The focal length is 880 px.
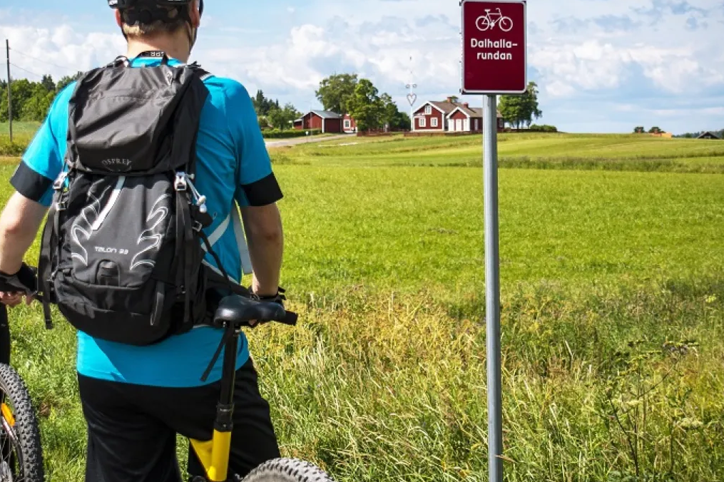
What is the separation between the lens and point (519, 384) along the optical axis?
546cm

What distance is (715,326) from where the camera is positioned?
9802 mm

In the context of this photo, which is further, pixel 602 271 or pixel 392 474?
pixel 602 271

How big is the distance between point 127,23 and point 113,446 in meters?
1.14

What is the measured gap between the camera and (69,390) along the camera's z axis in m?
6.62

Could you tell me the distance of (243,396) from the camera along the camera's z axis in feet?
7.84

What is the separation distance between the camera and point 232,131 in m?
2.24

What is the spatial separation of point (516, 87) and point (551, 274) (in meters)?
16.1

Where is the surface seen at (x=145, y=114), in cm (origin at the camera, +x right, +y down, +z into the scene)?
(-52, -31, 209)

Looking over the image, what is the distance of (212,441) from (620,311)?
31.5 feet

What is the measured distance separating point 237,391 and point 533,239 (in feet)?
79.0

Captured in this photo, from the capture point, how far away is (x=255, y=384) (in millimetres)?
2451

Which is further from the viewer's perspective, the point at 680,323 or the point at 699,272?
the point at 699,272

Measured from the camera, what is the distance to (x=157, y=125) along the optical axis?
2.07 m

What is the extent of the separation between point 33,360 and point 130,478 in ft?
18.7

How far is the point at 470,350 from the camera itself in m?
6.71

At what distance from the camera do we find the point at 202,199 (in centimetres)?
208

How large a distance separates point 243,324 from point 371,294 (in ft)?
32.5

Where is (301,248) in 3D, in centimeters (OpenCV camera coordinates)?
(-150, 18, 2161)

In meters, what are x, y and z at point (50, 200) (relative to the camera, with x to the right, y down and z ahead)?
(-0.87, -0.11, 2.40)

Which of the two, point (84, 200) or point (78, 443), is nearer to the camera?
point (84, 200)

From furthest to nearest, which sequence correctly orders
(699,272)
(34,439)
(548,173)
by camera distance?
(548,173)
(699,272)
(34,439)

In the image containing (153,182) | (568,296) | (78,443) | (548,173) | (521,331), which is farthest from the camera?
(548,173)
